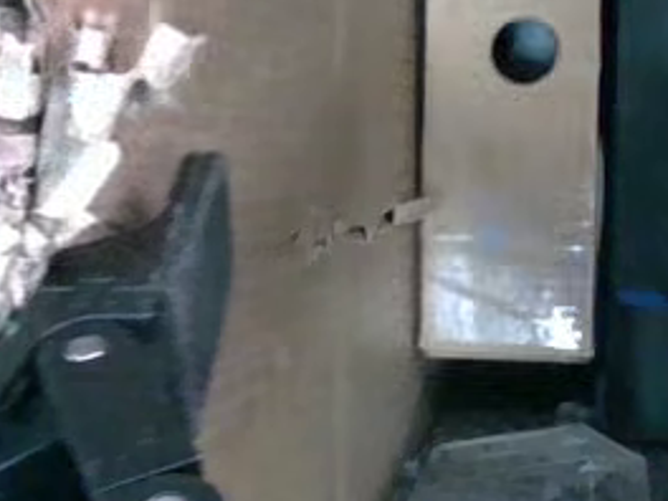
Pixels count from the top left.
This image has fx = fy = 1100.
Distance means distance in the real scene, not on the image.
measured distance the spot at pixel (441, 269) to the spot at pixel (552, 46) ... 2.6 inches.
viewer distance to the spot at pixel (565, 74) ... 11.2 inches.
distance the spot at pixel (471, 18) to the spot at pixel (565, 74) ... 1.1 inches.
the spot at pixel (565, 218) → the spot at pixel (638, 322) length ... 1.9 inches.
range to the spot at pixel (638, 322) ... 12.5 inches.
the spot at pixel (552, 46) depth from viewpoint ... 11.4 inches.
